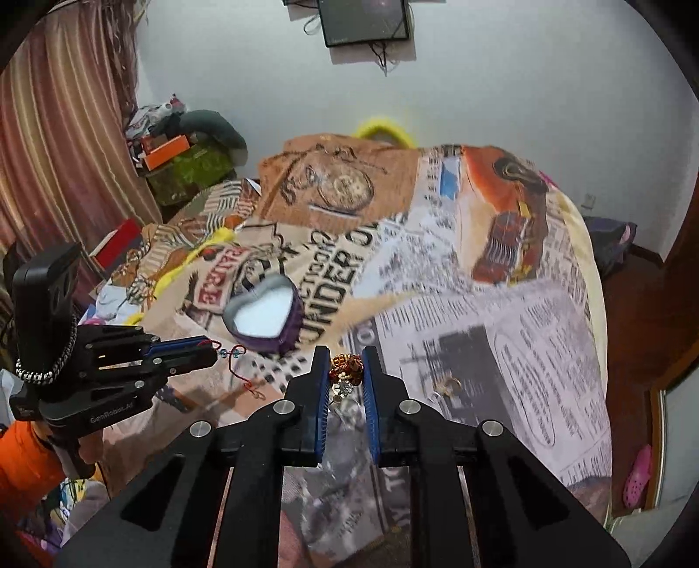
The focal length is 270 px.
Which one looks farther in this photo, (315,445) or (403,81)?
(403,81)

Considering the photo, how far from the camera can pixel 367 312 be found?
29.5 cm

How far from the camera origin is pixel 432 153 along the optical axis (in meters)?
0.680

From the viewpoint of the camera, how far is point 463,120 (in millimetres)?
1014

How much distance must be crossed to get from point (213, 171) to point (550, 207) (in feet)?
5.713

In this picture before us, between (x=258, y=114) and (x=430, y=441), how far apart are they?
1737mm

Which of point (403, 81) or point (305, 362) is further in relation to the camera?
point (403, 81)

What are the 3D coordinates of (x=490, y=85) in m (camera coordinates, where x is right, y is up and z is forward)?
(0.682, 0.925, 0.825)

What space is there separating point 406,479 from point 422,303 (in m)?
0.174

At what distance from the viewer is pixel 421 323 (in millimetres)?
255

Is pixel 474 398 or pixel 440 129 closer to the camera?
pixel 474 398

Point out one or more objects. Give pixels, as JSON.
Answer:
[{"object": "red-and-gold cord bracelet", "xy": [347, 368]}, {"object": "curtain", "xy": [52, 153]}, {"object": "dark screen", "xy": [365, 19]}]

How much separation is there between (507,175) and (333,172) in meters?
0.414

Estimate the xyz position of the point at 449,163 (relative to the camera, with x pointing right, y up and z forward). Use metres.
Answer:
(0.289, 0.335, 0.624)

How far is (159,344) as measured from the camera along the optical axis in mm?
168

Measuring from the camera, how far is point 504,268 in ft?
1.145

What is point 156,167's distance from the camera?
1190 millimetres

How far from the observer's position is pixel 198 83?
120.6cm
